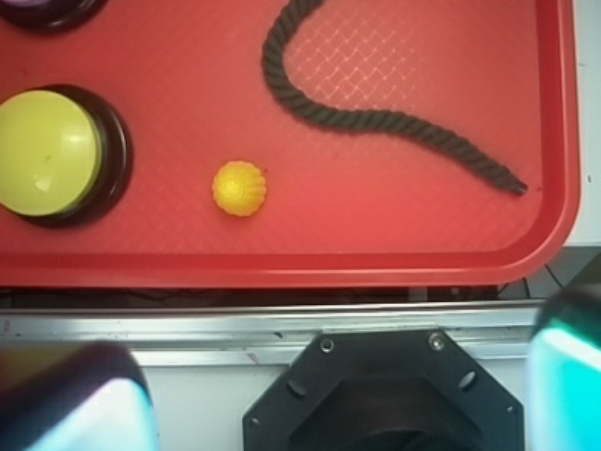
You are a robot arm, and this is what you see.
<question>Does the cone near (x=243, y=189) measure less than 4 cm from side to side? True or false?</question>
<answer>true</answer>
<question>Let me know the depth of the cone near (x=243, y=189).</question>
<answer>It's about 27.0 cm away.</answer>
